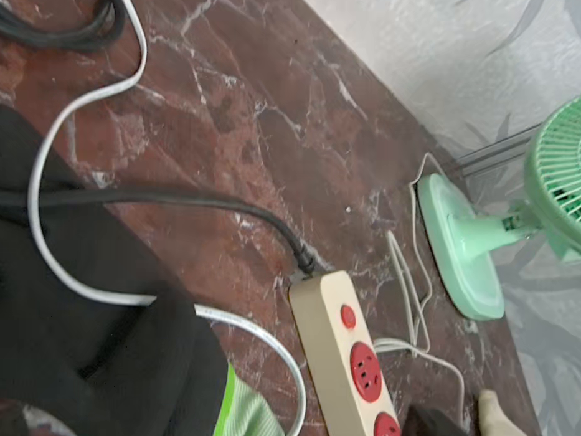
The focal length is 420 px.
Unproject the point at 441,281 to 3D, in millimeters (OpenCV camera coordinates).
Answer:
(185, 74, 587)

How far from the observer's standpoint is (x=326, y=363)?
30.1cm

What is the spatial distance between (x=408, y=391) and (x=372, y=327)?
0.220 feet

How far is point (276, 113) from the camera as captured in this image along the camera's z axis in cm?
39.2

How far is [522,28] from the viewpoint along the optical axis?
0.689 m

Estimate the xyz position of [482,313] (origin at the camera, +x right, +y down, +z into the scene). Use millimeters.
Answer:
(242, 115, 612)

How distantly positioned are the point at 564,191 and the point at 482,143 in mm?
436

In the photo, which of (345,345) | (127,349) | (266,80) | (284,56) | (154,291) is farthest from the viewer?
(284,56)

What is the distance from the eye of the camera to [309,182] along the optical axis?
39.8 cm

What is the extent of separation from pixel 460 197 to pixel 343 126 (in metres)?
0.297

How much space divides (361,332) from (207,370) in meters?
0.140

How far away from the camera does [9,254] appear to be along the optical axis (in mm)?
149

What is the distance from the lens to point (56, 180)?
180 millimetres

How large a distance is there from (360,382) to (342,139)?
10.54 inches

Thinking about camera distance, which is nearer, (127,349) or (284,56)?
(127,349)

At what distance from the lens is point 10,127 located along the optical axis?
6.70 inches

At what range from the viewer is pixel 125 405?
0.570 feet

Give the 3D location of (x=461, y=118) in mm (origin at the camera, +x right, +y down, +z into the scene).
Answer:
(309, -177, 849)

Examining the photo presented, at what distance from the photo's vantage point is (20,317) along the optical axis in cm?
14.5

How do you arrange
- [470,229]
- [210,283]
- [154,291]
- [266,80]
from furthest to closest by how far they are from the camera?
[470,229], [266,80], [210,283], [154,291]

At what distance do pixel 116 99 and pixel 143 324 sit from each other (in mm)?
131

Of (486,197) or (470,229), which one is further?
(486,197)

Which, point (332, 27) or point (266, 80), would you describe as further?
point (332, 27)
